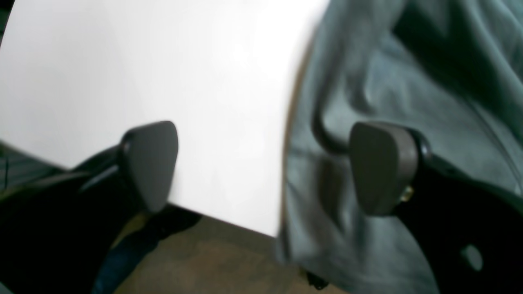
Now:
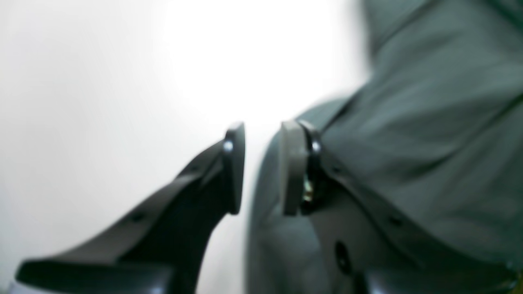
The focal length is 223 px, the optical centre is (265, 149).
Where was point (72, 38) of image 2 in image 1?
out of view
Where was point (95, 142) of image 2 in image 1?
out of view
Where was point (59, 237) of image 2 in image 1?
[176, 111]
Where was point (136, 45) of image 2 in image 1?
out of view
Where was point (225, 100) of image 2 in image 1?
out of view
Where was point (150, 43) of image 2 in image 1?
out of view
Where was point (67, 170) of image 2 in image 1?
[207, 25]
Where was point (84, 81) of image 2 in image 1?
out of view
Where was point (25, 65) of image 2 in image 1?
out of view
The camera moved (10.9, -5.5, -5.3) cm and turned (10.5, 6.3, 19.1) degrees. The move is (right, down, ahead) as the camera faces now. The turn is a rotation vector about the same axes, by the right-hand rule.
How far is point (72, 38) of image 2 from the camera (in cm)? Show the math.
In image 1: out of view, so can't triangulate
Depth by eye ≈ 21.2 cm
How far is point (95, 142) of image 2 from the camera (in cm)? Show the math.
In image 1: out of view, so can't triangulate
Depth by eye ≈ 20.7 cm
